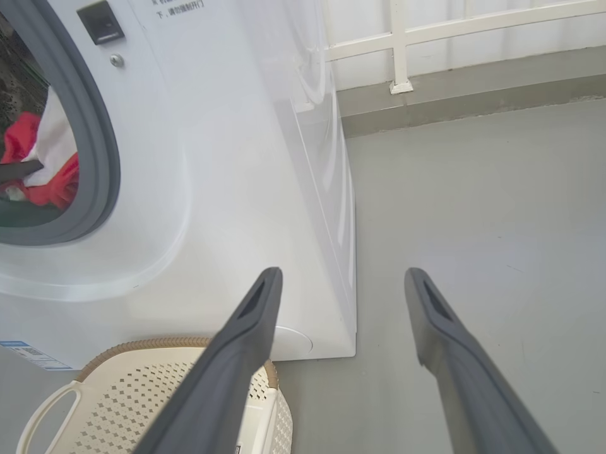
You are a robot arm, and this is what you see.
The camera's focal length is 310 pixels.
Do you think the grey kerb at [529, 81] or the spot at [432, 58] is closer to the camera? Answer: grey kerb at [529, 81]
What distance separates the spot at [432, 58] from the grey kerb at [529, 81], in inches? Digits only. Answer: 11.6
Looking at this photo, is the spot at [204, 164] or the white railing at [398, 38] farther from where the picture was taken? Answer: white railing at [398, 38]
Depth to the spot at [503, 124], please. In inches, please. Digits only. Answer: 31.2
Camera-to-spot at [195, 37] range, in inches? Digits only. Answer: 6.9
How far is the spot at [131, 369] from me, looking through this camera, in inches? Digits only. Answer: 17.1
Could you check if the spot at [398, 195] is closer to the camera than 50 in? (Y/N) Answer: Y.
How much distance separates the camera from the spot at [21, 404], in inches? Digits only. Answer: 22.3
